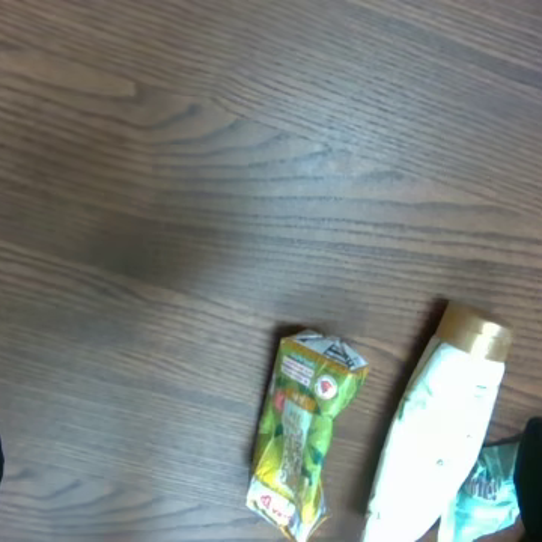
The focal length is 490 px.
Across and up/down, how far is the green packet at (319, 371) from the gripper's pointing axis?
The alignment correction needed for the green packet at (319, 371) in the tool frame is 4 cm right and 12 cm down.
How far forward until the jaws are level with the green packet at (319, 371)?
Close to 18 cm.
